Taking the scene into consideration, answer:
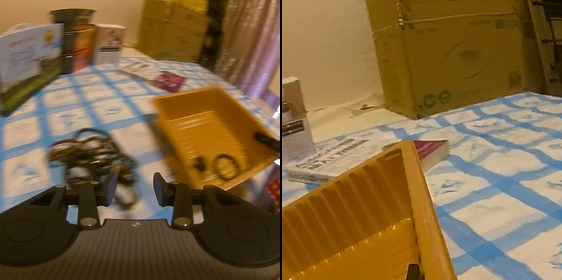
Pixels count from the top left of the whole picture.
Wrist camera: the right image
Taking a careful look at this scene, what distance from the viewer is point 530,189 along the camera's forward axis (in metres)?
0.44

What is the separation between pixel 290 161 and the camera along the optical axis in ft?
2.39

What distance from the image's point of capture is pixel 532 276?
273 mm

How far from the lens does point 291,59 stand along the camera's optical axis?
4.092 ft

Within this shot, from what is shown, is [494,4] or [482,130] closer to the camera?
[482,130]

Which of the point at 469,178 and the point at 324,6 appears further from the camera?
the point at 324,6

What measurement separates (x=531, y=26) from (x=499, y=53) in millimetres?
626

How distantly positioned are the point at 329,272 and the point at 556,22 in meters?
1.64

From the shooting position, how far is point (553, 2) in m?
1.52

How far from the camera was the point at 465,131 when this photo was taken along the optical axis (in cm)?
74.7

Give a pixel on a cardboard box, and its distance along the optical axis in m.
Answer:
(453, 43), 0.946 m

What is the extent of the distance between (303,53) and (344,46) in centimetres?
17.0

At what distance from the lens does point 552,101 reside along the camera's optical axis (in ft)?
3.06

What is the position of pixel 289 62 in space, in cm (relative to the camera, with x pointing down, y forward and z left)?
(-31.6, 124.8, 51.5)

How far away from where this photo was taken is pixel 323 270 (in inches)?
11.80

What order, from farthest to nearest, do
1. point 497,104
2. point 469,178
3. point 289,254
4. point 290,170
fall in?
point 497,104 → point 290,170 → point 469,178 → point 289,254

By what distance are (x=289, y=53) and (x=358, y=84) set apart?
0.32m

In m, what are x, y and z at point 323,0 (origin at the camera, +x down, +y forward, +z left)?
(-0.573, 1.260, 0.390)
